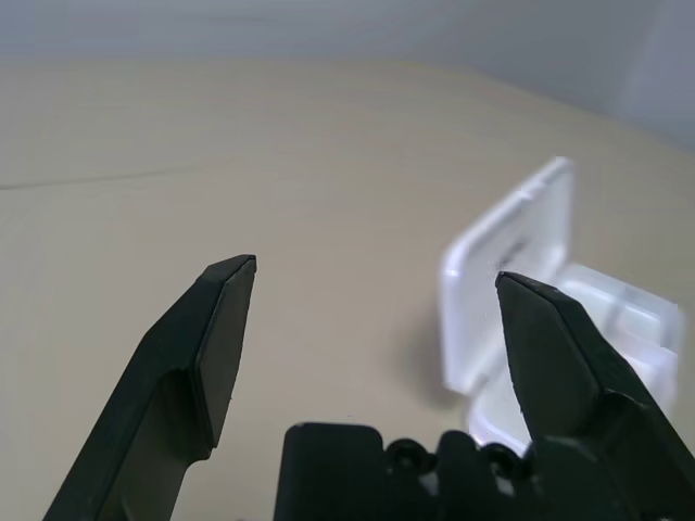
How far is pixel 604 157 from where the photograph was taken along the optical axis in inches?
21.78

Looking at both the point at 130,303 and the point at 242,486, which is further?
the point at 130,303

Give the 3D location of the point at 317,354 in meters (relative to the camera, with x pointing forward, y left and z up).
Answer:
(0.252, 0.017, -0.054)

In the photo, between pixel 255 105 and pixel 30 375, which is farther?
pixel 255 105

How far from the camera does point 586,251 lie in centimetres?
36.7

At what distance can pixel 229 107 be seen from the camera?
629mm

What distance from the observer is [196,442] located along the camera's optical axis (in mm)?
84

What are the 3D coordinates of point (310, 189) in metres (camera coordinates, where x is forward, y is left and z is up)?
(0.430, 0.037, 0.073)

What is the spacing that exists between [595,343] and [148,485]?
0.085 m

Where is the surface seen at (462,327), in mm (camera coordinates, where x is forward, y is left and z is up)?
(212, -57, -32)

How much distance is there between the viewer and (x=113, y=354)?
0.244 metres

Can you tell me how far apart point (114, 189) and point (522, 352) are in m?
0.418

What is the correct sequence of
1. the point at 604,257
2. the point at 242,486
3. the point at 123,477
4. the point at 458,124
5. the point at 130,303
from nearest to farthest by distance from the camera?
the point at 123,477, the point at 242,486, the point at 130,303, the point at 604,257, the point at 458,124

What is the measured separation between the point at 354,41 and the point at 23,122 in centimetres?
58.2

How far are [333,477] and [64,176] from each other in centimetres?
48.1

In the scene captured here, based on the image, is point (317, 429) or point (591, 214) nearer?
point (317, 429)

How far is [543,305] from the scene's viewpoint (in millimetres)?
96

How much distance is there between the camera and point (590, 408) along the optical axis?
7.5 centimetres

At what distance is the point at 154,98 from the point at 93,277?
46.2cm

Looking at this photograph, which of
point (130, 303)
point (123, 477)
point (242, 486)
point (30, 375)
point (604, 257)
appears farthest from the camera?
point (604, 257)

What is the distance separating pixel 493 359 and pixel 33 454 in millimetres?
231

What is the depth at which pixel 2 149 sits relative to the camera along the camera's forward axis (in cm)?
47.6

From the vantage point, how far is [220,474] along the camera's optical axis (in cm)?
19.2
